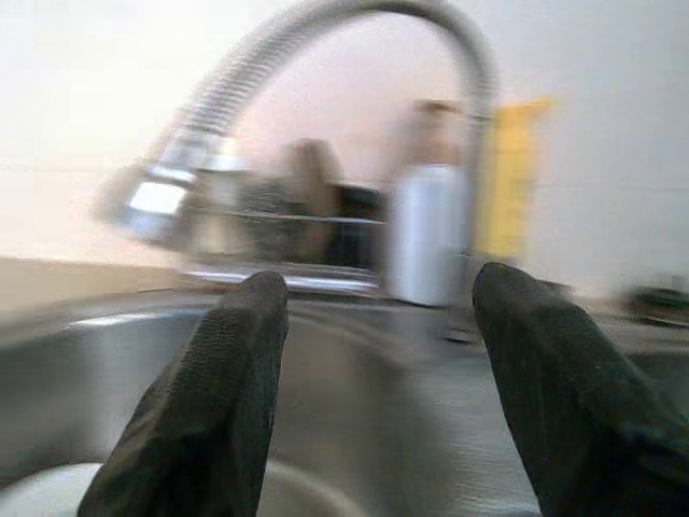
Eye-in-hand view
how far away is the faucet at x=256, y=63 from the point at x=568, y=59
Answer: Around 0.293 metres, point to point.
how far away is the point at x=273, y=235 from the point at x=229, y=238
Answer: Around 0.050 metres, point to point.
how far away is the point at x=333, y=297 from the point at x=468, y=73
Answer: Around 0.219 metres, point to point.
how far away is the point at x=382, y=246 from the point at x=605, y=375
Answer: Around 0.344 metres, point to point.
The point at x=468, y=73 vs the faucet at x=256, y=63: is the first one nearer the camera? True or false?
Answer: false
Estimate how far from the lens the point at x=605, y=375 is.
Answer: Depth: 0.060 metres.
